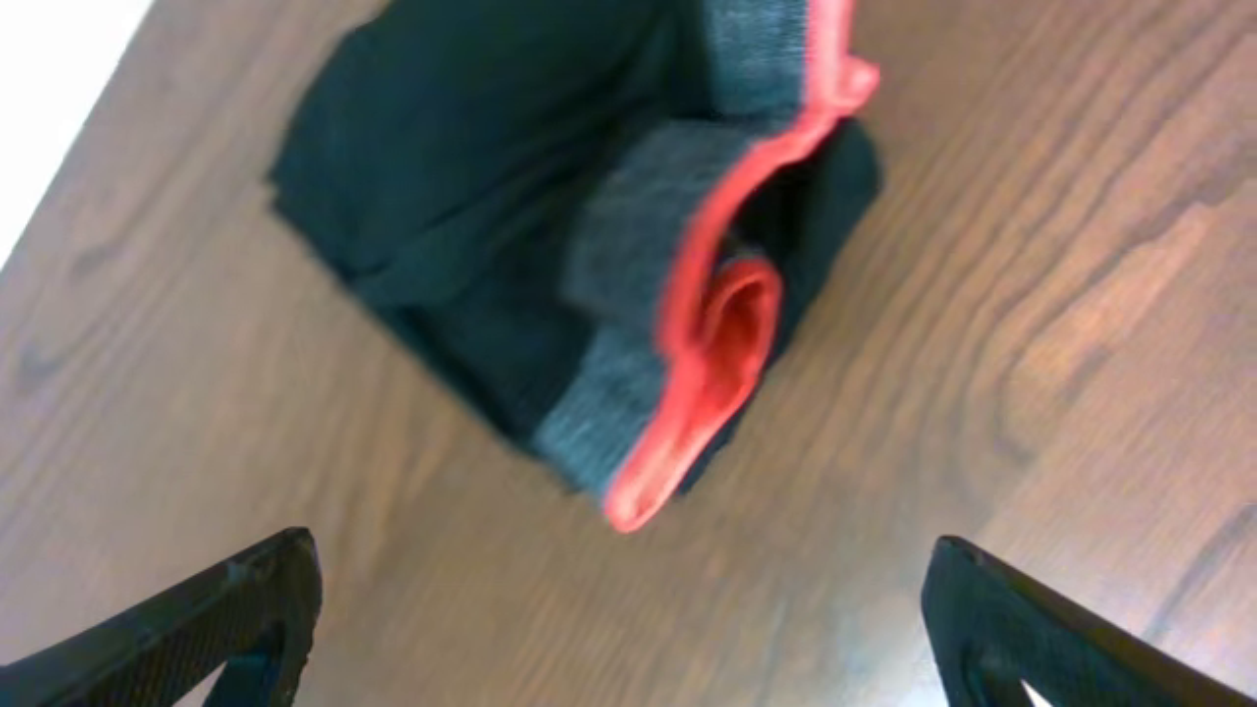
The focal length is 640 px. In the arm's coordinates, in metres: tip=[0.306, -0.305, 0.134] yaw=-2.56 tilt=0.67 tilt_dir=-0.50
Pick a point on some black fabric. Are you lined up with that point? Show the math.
Black fabric: pixel (478, 107)
Spot straight below the gripper: (764, 508)
Error right in the picture ≈ -0.099 m
Error up in the picture ≈ 0.150 m
Picture right, in the arm's axes = (cos(yaw), sin(yaw)) = (cos(-2.56), sin(-2.56)) = (-0.836, -0.549)
Picture up, in the arm's axes = (-sin(yaw), cos(yaw)) = (0.549, -0.836)
Move = error right · picture right + error up · picture up = -0.099 · (-0.836, -0.549) + 0.150 · (0.549, -0.836) = (0.165, -0.071) m
Goal = tip + move = (0.306, -0.305) + (0.165, -0.071) = (0.471, -0.376) m
Length of the move = √(0.165² + (-0.071)²) = 0.180 m
Lined up (within 0.02 m)? 0.180 ≥ 0.02, so no
